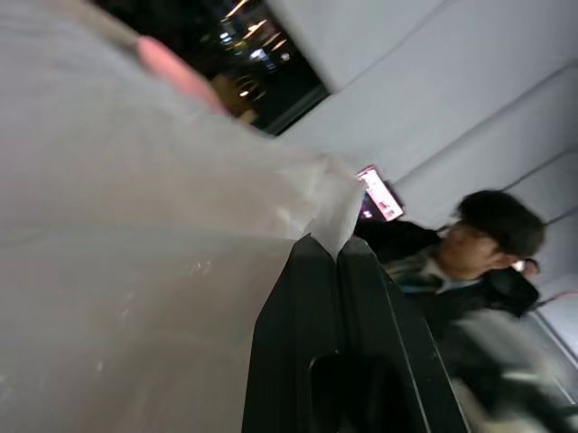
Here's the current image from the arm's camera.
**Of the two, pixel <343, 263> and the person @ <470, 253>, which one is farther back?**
The person @ <470, 253>

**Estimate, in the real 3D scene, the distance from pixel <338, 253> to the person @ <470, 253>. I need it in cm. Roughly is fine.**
90 cm

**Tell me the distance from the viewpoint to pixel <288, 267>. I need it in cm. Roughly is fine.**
8 cm

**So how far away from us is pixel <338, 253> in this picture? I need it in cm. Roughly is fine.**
8 cm

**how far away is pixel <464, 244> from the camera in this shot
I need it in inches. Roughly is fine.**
34 in

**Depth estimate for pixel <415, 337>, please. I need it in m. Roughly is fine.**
0.06 m

